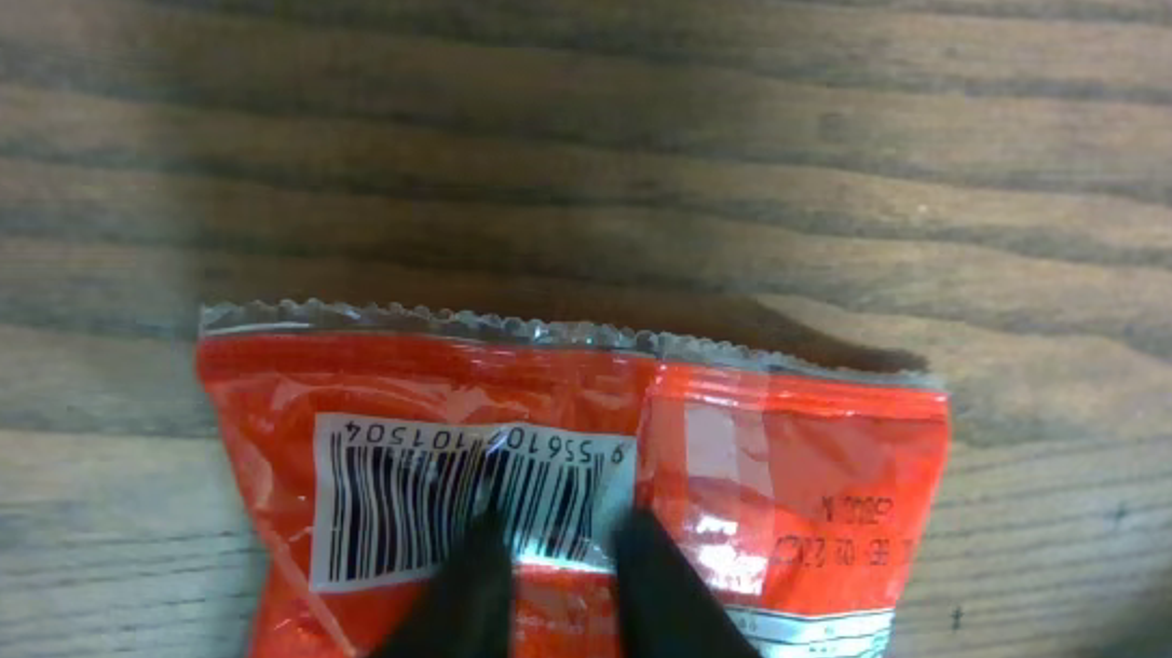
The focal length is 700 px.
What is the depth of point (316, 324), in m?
0.097
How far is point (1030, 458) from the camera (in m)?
0.130
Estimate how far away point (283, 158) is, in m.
0.099
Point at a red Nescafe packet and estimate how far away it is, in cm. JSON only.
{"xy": [413, 415], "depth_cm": 9.2}
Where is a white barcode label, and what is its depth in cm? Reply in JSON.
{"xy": [413, 477], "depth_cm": 9.2}
